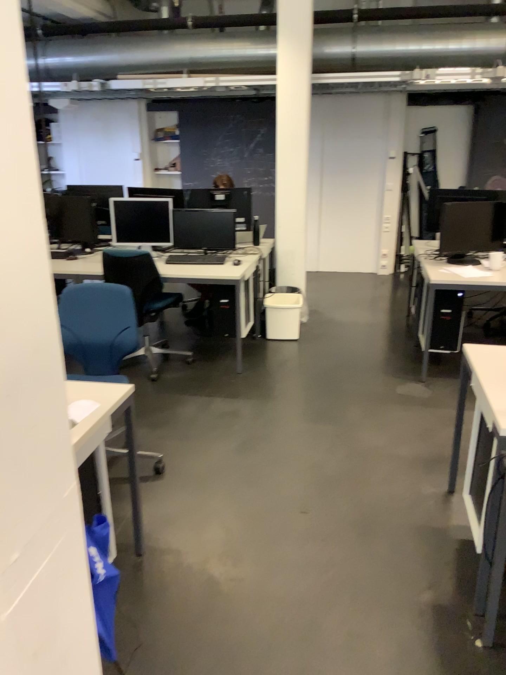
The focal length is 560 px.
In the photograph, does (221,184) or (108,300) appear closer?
(108,300)

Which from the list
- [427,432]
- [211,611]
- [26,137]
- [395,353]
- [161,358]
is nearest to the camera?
[26,137]

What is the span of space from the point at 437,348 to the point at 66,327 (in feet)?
8.44

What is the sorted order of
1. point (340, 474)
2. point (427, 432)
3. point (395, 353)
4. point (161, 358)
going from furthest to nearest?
point (395, 353), point (161, 358), point (427, 432), point (340, 474)

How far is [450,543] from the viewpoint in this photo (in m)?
2.31

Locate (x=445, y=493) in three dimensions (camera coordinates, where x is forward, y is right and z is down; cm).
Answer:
(263, 91, 76)

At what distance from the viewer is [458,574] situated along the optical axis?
83.6 inches

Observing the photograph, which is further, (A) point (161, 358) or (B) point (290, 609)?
(A) point (161, 358)

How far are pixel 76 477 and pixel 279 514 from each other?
1.09 metres

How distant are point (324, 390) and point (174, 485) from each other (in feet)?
4.62

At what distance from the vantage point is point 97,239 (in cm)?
452

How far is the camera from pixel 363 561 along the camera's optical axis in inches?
86.7

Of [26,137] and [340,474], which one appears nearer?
[26,137]

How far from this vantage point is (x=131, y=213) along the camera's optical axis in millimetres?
4422

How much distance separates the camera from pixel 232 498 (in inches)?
103

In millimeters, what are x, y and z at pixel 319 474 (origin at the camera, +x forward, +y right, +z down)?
(2803, 335, 723)

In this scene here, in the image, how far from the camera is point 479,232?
4.39 m

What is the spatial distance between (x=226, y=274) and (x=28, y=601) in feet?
10.2

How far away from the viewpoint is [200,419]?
339 cm

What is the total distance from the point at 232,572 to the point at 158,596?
0.95 feet

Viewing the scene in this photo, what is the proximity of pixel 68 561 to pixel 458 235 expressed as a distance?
3821 mm

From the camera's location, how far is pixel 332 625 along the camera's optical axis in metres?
1.90

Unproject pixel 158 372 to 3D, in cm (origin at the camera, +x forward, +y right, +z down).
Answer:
(401, -67, 30)
